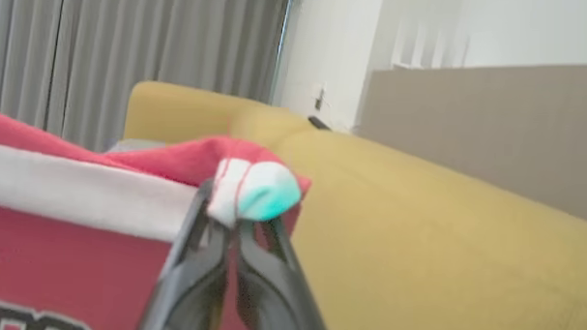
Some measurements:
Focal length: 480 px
Compute the depth of point (14, 47) in camera coordinates.
=> about 120.6 in
Could you check which is nearer to the camera, point (486, 251) or point (275, 294)?
=> point (275, 294)
i need the depth for point (362, 38)
=> about 69.4 in
